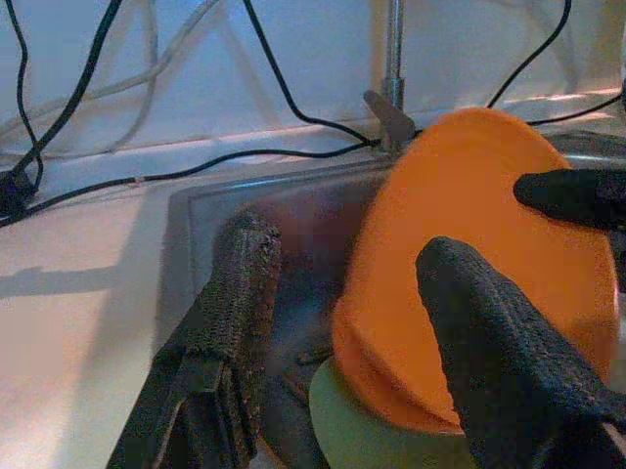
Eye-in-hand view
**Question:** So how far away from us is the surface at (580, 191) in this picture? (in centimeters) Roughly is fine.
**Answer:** Approximately 22 centimetres.

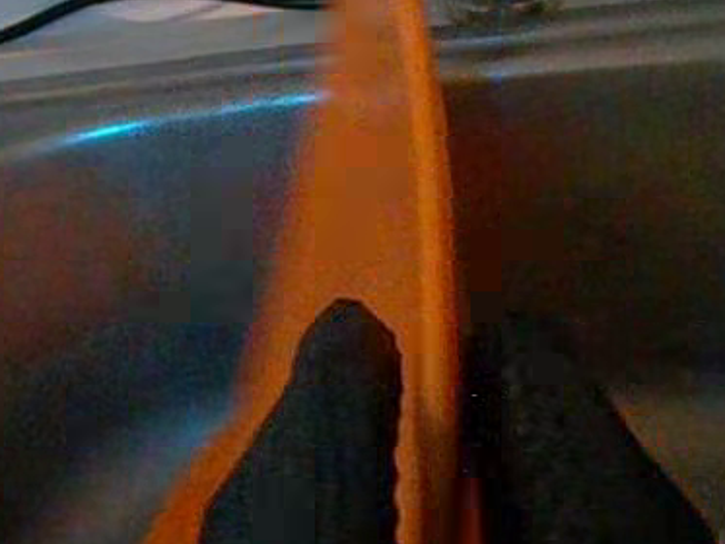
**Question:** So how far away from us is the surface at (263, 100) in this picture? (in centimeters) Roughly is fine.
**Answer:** Approximately 30 centimetres.

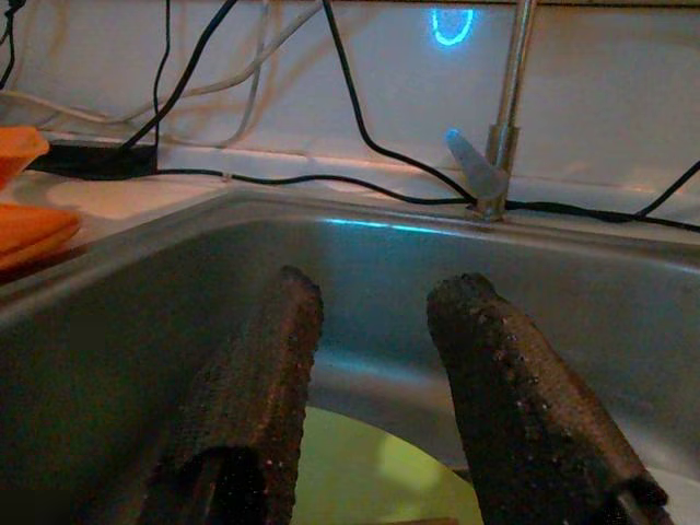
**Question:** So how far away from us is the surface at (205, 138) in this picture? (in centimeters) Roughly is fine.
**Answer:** Approximately 54 centimetres.

